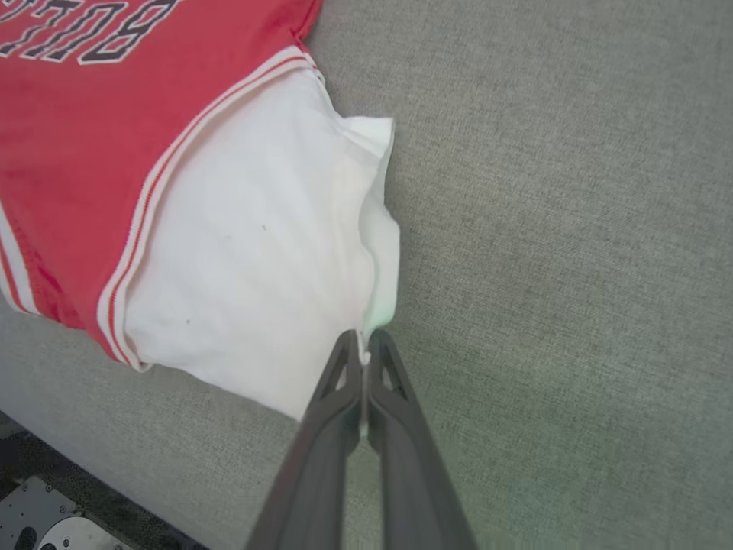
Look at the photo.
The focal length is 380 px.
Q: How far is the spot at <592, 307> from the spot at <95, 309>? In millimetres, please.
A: 195 millimetres
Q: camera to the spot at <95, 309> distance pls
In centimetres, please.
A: 14.8 centimetres
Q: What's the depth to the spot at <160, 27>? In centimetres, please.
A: 18.7 centimetres
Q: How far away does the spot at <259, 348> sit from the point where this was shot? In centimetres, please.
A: 13.5 centimetres
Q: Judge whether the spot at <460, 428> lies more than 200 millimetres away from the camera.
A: no
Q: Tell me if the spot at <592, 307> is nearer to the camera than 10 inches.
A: yes
